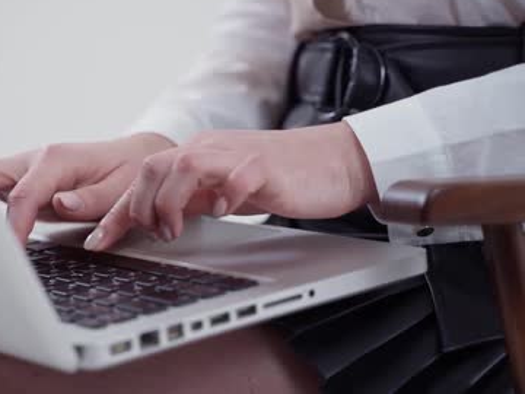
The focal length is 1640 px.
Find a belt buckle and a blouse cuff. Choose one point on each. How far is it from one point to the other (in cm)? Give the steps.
Belt buckle: pixel (350, 76), depth ≈ 118.7 cm
Blouse cuff: pixel (406, 158), depth ≈ 105.4 cm
Difference across the image ≈ 6.0 cm
Depth difference = 118.7 − 105.4 = 13.3 cm
Distance = √(difference across the image² + depth difference²) = √(6.0² + 13.3²) = 14.6 cm
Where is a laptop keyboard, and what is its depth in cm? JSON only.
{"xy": [120, 285], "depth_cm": 95.8}
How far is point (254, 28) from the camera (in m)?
1.405
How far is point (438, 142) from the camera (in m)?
1.064
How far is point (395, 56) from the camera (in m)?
1.170
